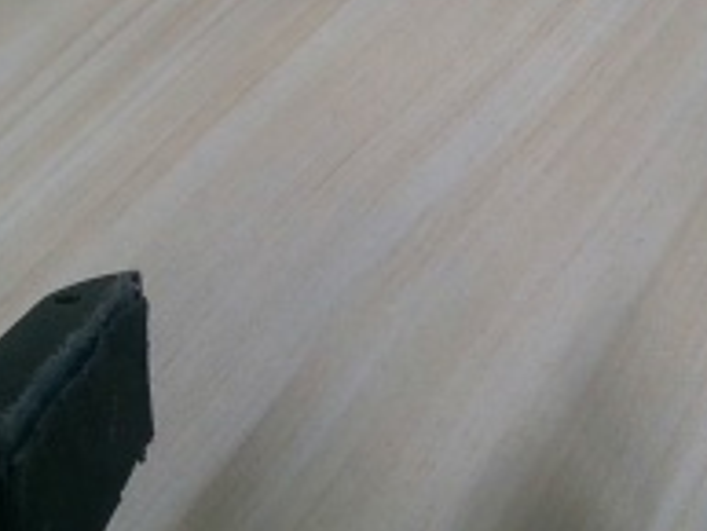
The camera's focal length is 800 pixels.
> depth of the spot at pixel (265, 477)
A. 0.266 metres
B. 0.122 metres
B.
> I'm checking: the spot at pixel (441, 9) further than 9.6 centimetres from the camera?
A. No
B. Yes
B.
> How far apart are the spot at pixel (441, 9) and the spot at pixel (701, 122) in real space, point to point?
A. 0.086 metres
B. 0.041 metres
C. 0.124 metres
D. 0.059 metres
D.
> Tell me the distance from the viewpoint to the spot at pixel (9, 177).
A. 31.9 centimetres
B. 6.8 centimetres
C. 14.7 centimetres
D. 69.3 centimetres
C.
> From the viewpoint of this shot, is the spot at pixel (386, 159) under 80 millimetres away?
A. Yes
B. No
B.
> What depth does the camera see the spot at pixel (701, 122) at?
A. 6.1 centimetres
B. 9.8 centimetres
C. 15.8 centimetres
C.
